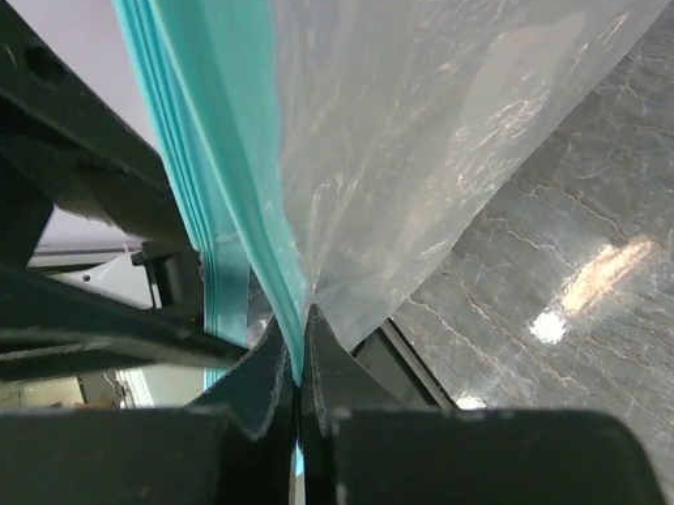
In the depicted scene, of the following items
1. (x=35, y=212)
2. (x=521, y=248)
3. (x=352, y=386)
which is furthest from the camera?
(x=521, y=248)

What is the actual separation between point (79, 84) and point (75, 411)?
10.2 centimetres

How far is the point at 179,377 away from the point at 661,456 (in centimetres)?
58.5

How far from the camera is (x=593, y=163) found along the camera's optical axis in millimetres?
283

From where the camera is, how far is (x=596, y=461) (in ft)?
0.110

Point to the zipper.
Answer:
[199,97]

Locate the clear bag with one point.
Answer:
(453, 72)

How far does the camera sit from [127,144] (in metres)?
0.120

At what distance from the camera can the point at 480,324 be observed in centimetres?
34.3

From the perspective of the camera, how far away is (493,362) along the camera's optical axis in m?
0.337

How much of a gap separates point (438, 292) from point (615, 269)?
0.389 ft

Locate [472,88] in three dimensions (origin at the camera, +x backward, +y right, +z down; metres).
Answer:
(-0.308, 0.081, -0.099)

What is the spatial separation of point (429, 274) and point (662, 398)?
6.08 inches

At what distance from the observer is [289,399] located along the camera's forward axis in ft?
0.263

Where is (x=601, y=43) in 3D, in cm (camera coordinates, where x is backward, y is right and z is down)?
(-27.5, 14.0, -11.1)

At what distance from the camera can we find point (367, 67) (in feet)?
0.967

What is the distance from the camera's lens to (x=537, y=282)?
312mm

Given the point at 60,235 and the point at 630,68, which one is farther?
the point at 60,235

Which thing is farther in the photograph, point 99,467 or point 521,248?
point 521,248
